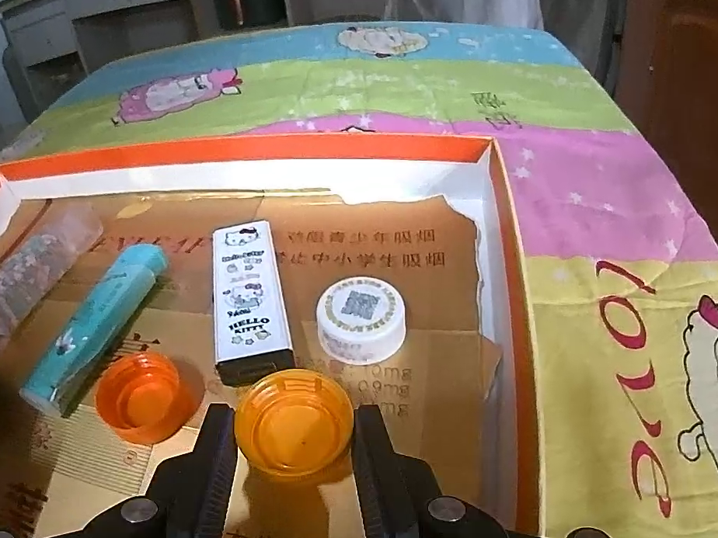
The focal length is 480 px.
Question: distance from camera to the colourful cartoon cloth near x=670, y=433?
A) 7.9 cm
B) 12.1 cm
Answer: B)

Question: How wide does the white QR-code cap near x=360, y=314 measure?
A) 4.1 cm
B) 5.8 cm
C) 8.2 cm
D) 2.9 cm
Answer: D)

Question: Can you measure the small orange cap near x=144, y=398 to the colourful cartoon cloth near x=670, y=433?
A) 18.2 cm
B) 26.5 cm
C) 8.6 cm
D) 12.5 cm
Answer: A)

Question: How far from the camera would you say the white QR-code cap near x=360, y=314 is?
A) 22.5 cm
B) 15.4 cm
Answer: B)

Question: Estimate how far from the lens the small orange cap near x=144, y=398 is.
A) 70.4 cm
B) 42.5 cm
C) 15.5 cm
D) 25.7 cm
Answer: C)

